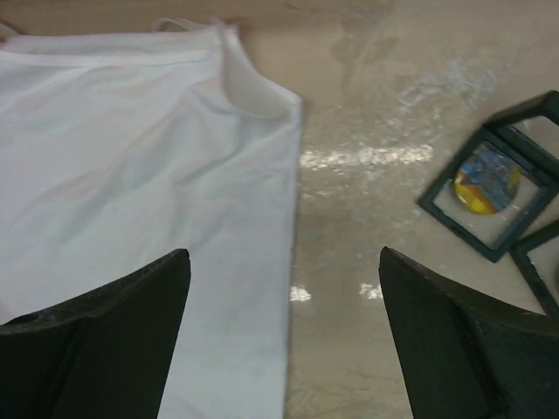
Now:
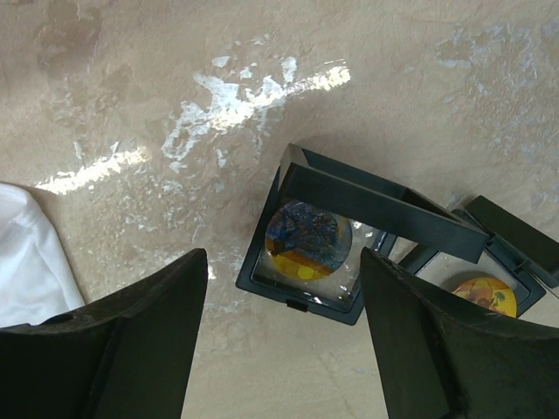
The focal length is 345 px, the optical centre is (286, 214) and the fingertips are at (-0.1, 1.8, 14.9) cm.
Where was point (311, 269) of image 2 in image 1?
[482, 204]
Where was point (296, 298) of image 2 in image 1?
[460, 227]
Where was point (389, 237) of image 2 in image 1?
[543, 202]
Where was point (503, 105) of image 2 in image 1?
out of view
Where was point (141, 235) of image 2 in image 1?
[358, 149]
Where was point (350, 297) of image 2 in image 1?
[498, 240]
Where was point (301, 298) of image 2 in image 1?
[464, 228]
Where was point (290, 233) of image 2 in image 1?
[477, 173]
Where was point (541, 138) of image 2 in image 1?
out of view
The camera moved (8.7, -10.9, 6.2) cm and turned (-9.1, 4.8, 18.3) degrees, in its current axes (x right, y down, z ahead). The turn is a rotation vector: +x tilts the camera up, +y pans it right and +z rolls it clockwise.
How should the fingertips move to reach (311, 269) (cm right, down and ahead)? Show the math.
In image 1: (482, 204)
Lens distortion: small
Without the rotation = (482, 204) rotated by (9.1, -4.8, -18.3) degrees = (430, 94)
Shift in y = 94 - 269 = -175 px
Pixels from centre = 94 - 214 = -120 px
Depth = (focal length · move down - pixels from centre · move ahead) / shift = (345 · (-10.9) - (-120) · 6.2) / (-175) = (-3760.5 - (-744)) / (-175) = -3016.5 / (-175) = 17.2 cm
Right of the camera = (x - centre x) · depth / focal length = (311 - 286) · 17.2 / 345 = 1.2 cm
Down from the camera = (y - centre y) · depth / focal length = (269 - 214) · 17.2 / 345 = 2.7 cm
From the fingertips = (right, down, depth) - fingertips = (1.2, 2.7, 17.2) - (-0.1, 1.8, 14.9) = (1.3, 0.9, 2.3) cm
Would the fingertips close on that exact spot? no
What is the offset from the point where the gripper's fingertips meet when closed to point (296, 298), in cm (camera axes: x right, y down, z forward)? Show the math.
In image 1: (460, 227)
Lens distortion: small
Without the rotation = (460, 227) rotated by (9.1, -4.8, -18.3) degrees = (415, 123)
Shift in y = 123 - 298 = -175 px
Pixels from centre = 123 - 214 = -91 px
Depth = (focal length · move down - pixels from centre · move ahead) / shift = (345 · (-10.9) - (-91) · 6.2) / (-175) = (-3760.5 - (-564.2)) / (-175) = -3196.3 / (-175) = 18.3 cm
Right of the camera = (x - centre x) · depth / focal length = (296 - 286) · 18.3 / 345 = 0.5 cm
Down from the camera = (y - centre y) · depth / focal length = (298 - 214) · 18.3 / 345 = 4.5 cm
From the fingertips = (right, down, depth) - fingertips = (0.5, 4.5, 18.3) - (-0.1, 1.8, 14.9) = (0.6, 2.7, 3.4) cm
Would the fingertips close on that exact spot? no
